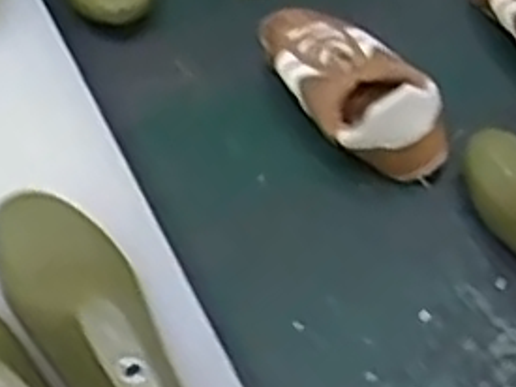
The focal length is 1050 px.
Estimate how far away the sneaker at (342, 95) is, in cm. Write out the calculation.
Opposite edges: (259, 25), (448, 156)
Actual size parallel to the image plane ≈ 19.6 cm
Apparent size = sqrt((448 - 259)^2 + (156 - 25)^2) = 230 px
Distance = focal length * actual size / apparent size = 1050 * 19.6 / 230 = 89.5 cm
